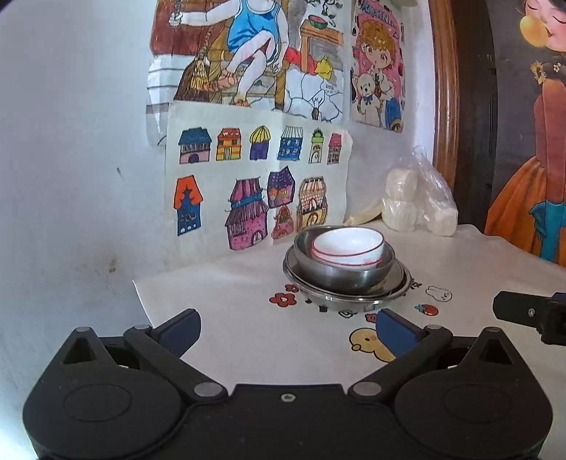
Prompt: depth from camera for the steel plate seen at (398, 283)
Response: 30.5 centimetres

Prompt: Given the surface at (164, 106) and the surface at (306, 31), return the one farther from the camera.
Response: the surface at (306, 31)

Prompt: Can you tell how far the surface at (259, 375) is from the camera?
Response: 20.4 centimetres

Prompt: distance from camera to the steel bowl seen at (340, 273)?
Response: 28.3 centimetres

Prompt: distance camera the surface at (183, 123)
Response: 32.4 centimetres

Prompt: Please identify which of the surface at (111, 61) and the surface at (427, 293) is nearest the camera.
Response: the surface at (111, 61)

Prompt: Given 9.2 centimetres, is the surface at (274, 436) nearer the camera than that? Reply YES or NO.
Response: YES

